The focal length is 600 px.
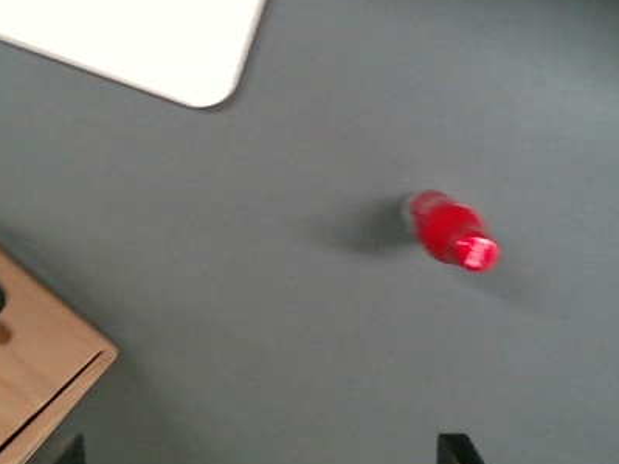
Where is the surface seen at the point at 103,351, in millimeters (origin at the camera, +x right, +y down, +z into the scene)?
(-215, 124, 613)

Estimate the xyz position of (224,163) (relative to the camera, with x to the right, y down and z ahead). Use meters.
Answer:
(-0.087, -0.069, 0.606)

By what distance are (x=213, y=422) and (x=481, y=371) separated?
0.30 meters

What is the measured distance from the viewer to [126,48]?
58.4 centimetres

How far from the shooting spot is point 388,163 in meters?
0.61

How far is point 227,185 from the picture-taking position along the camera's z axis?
61.0 centimetres

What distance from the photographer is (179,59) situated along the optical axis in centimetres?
58.6

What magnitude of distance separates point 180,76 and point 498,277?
383 mm

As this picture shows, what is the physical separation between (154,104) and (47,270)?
21.0cm

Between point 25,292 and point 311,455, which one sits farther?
point 311,455

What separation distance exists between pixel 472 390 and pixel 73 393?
40.7 cm

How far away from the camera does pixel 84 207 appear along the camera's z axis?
2.010 ft

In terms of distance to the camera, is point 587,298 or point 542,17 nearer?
point 542,17

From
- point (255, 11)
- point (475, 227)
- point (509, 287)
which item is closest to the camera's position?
point (475, 227)

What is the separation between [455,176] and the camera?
61.0 centimetres

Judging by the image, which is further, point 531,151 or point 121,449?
point 121,449

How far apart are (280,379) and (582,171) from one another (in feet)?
1.25

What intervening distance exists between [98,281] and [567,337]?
50.1 centimetres

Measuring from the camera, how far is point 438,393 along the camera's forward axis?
650 millimetres

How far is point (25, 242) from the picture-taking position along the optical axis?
24.35 inches

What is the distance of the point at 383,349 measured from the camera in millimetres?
641

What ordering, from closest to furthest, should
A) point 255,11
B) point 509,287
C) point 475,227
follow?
1. point 475,227
2. point 255,11
3. point 509,287

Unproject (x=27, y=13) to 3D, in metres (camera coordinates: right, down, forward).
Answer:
(-0.276, -0.214, 0.576)
